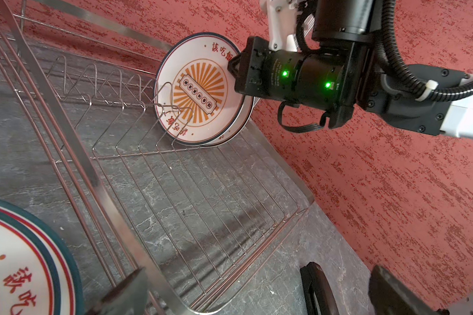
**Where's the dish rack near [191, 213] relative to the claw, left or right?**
left

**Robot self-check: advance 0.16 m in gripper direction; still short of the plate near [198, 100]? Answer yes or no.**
yes

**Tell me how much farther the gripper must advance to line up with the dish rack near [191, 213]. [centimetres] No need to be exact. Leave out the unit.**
21

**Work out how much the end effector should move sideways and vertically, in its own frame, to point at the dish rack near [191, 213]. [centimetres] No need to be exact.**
left 10, down 14

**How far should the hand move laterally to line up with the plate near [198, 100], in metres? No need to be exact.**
left 0.10

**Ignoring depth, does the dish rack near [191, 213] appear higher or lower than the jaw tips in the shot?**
higher

